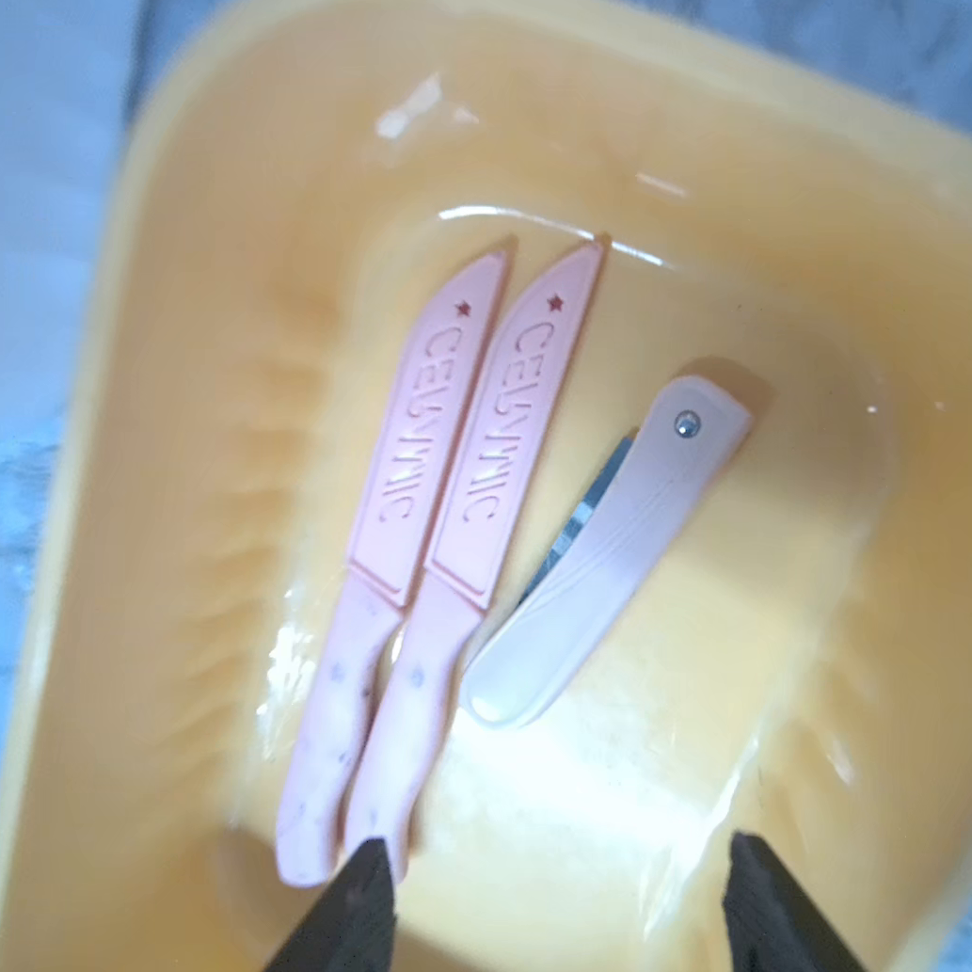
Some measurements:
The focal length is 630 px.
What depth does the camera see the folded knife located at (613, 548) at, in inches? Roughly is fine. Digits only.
6
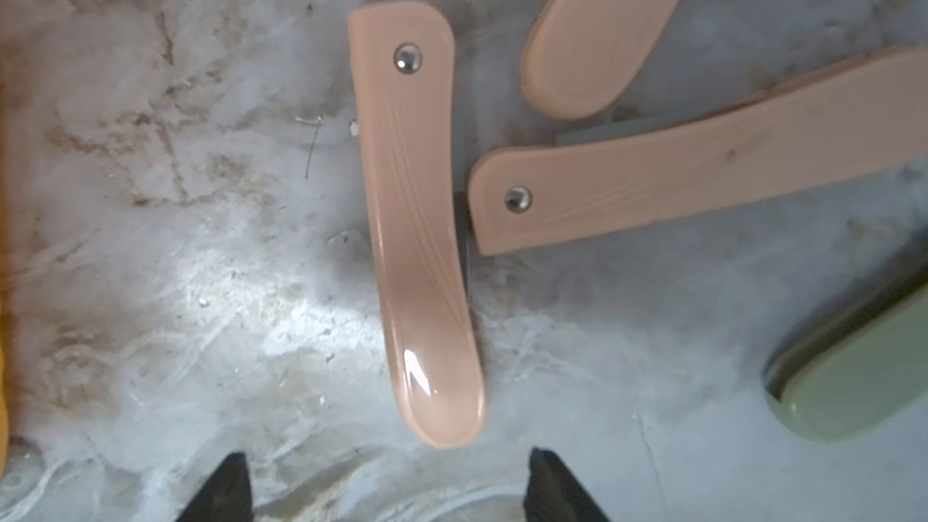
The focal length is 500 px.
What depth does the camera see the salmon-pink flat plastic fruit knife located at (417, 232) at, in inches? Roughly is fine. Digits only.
4
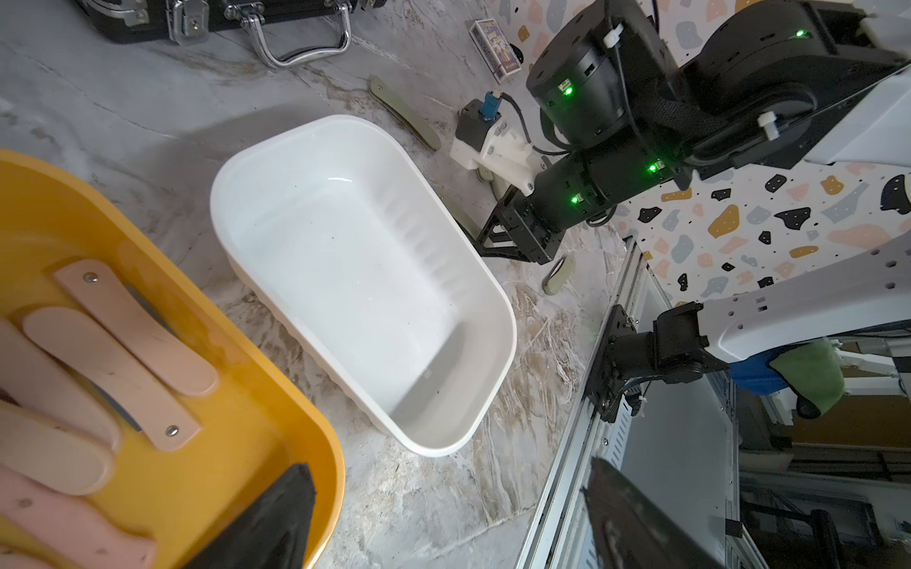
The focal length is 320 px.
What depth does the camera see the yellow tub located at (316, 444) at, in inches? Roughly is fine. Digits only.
8
